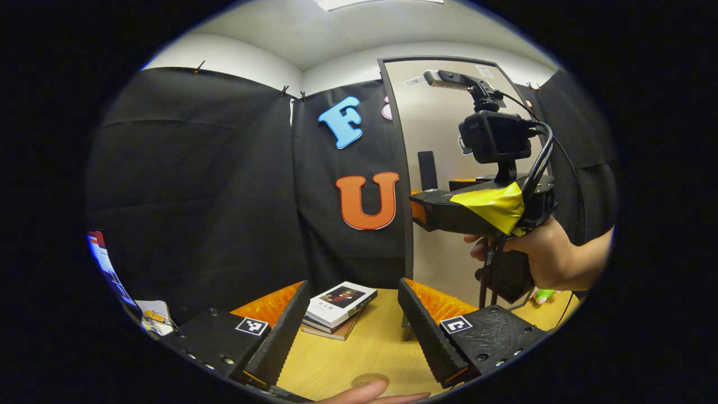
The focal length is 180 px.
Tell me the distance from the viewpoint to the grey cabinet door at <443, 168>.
308 mm
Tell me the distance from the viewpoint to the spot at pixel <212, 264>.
547 mm
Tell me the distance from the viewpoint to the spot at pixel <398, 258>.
745 mm
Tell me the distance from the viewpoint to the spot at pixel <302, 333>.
419 mm
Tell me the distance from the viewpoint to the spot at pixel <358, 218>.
822 mm
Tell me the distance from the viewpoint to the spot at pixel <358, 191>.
825 mm
